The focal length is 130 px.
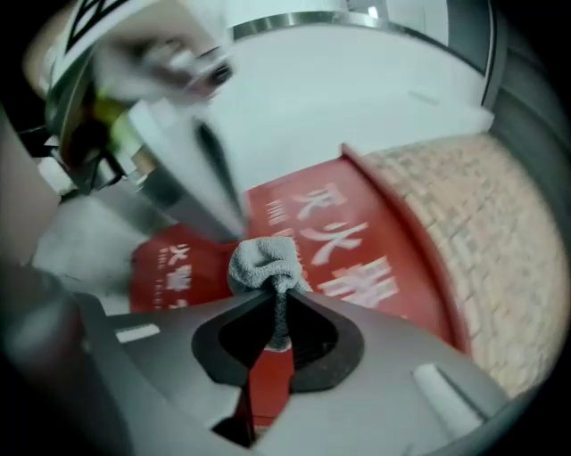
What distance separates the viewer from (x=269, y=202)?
20.3 cm

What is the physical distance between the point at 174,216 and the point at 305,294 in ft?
0.339

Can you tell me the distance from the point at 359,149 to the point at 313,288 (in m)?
0.568

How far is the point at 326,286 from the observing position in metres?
0.128

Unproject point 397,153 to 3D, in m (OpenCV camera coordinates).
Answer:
(0.482, -0.295, 0.431)

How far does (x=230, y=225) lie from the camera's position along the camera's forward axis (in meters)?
0.083

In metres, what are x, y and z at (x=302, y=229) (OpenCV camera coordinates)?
(0.025, 0.008, 0.166)

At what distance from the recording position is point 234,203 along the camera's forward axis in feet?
0.308

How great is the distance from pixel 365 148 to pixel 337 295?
1.915 ft

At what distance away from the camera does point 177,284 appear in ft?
0.581

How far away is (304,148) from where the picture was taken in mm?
424

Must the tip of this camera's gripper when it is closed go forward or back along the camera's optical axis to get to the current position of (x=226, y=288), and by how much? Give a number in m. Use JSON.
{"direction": "forward", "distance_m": 0.049}

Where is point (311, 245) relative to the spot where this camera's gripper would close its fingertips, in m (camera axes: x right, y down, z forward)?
(0.040, -0.027, 0.047)

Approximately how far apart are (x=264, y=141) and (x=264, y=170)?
10.0 centimetres

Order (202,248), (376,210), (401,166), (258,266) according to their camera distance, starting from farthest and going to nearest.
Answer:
(401,166)
(202,248)
(376,210)
(258,266)

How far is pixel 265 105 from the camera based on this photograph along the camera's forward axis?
40.4 centimetres

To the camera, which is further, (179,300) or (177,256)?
(177,256)

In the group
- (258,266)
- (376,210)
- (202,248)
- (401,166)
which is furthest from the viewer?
(401,166)

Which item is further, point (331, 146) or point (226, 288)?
point (331, 146)

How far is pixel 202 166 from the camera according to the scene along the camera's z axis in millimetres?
66

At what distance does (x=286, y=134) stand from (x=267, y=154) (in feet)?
0.314

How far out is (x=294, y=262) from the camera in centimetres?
11.4

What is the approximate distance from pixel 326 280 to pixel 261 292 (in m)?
0.070

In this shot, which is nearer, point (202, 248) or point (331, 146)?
point (202, 248)

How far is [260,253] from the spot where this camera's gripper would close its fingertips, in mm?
32

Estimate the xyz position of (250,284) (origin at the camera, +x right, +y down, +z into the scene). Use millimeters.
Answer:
(-28, 52, 106)

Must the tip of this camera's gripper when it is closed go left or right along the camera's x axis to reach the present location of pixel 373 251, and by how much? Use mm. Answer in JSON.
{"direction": "right", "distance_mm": 106}
